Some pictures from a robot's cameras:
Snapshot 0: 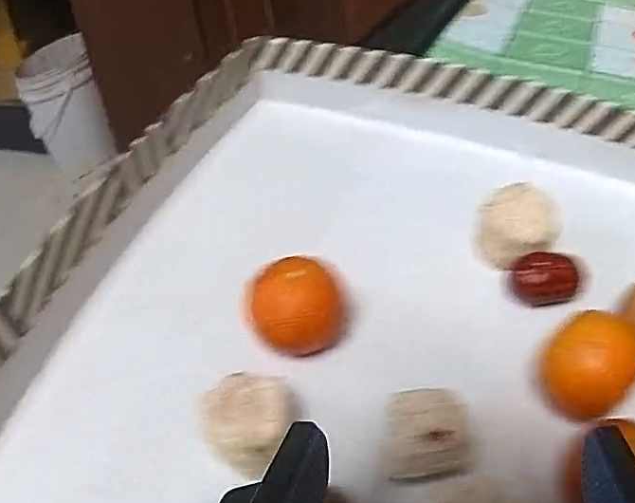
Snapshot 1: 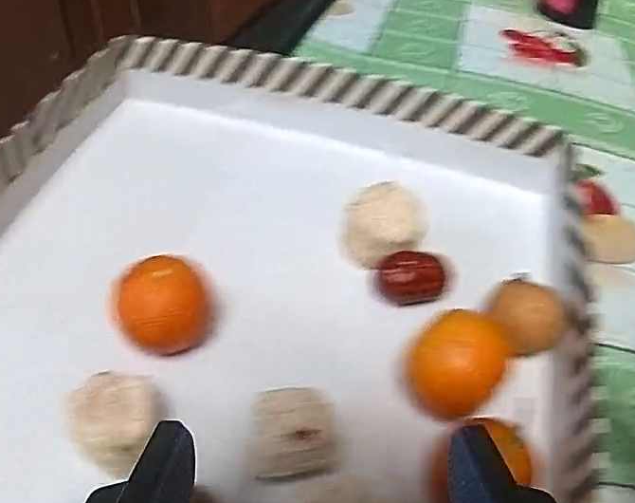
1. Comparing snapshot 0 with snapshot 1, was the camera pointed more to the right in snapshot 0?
no
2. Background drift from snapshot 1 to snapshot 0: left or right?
right
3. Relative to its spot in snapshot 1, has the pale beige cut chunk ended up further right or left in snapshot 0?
right
